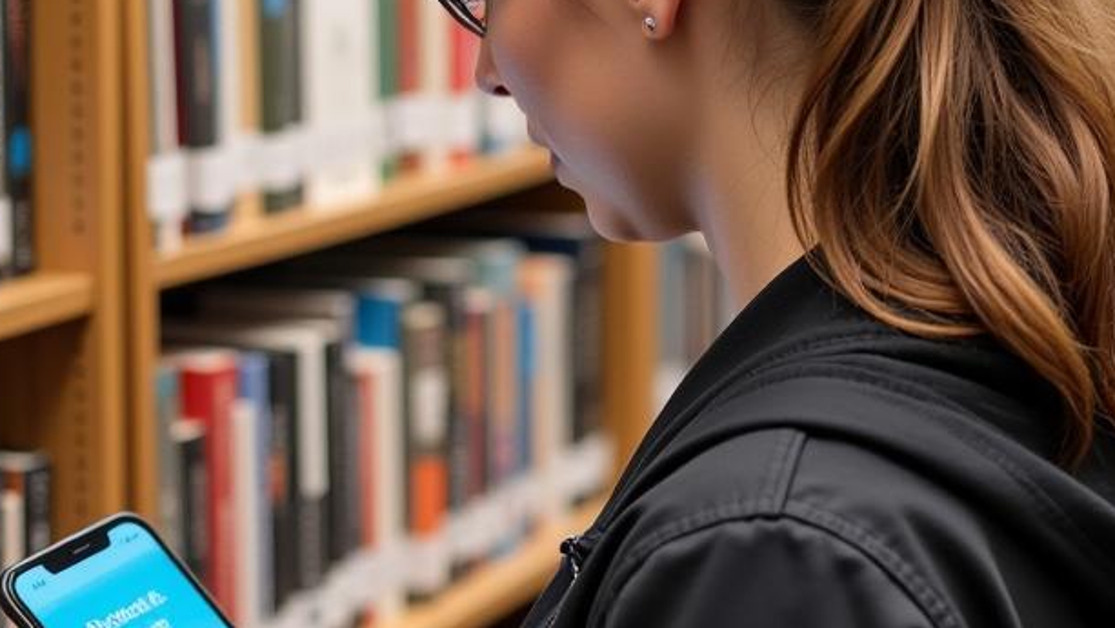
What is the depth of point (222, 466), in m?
1.958
